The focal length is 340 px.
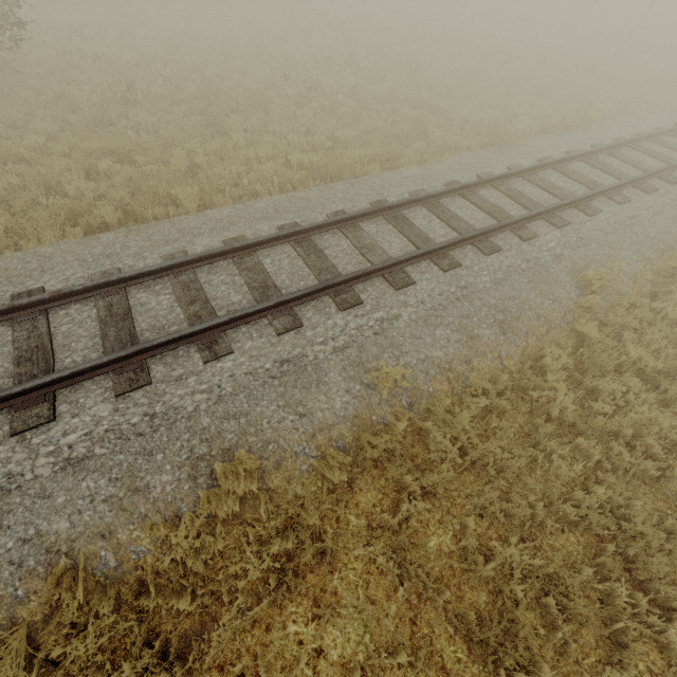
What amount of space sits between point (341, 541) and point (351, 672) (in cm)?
110

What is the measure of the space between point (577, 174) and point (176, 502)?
37.2ft

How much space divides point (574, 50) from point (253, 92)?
2002 cm

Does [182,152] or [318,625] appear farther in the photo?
[182,152]

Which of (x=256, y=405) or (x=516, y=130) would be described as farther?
(x=516, y=130)

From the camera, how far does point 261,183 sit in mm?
8469

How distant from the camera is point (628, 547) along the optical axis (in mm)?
4078

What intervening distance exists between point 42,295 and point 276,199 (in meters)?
4.68

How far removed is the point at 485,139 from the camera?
11.0 m

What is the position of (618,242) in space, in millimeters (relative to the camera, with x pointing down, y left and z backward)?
(-2086, -6096, -7375)

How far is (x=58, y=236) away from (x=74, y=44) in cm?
1389

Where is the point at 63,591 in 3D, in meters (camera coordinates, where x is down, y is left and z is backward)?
(2.35, 2.54, -3.13)

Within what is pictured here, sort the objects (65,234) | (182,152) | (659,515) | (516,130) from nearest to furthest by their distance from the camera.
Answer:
1. (659,515)
2. (65,234)
3. (182,152)
4. (516,130)

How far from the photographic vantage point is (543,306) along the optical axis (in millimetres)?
6039

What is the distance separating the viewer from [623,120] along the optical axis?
41.1 ft

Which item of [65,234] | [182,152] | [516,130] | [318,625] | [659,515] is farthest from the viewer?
[516,130]

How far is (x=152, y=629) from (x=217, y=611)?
0.63 metres

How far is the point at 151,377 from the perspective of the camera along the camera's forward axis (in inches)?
175

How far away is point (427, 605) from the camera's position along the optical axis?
146 inches

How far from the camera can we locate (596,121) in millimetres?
12570

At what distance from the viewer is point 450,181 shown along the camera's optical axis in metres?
8.18

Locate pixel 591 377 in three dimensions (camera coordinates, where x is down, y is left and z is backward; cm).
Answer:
(62, -405, -541)

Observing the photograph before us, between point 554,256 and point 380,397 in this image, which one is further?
point 554,256
